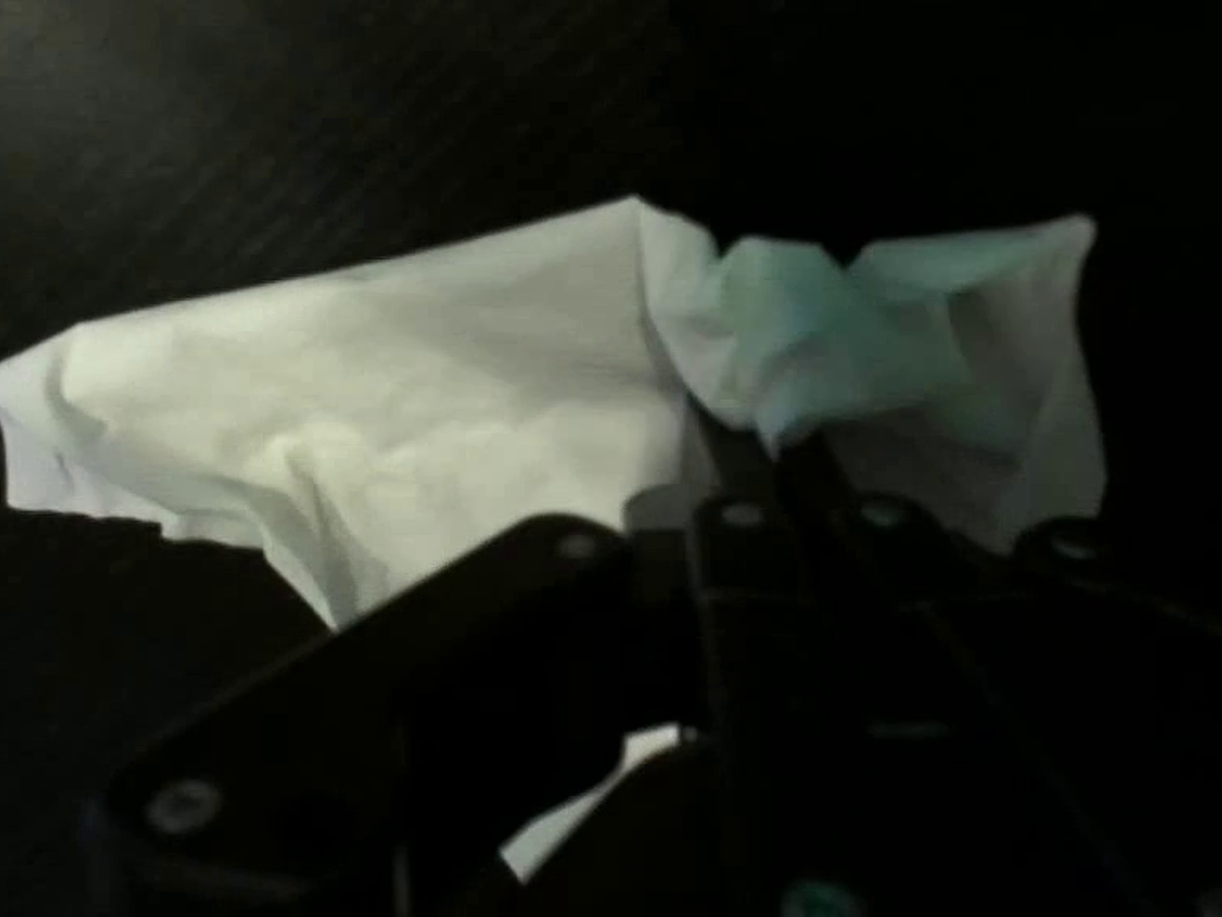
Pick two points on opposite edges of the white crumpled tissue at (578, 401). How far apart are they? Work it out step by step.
Real size ≈ 16.6 cm
Edges: (7, 469), (1077, 343)
Apparent size = √((1077 - 7)² + (469 - 343)²) = 1077 px
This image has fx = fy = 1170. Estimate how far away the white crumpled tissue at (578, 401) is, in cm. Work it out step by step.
Distance = focal length · real size / apparent size = 1170 · 16.6 / 1077 = 18.0 cm
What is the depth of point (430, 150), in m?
0.172
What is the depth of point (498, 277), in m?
0.171
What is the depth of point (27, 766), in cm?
22.1
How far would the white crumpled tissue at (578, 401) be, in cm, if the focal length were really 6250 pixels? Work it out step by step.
Distance = focal length · real size / apparent size = 6250 · 16.6 / 1077 = 96.3 cm
